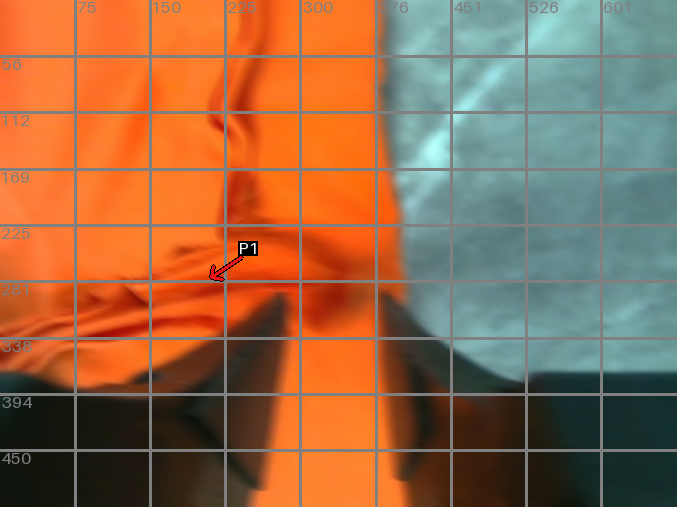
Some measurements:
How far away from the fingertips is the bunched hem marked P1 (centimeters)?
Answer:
Approximately 6.3cm.
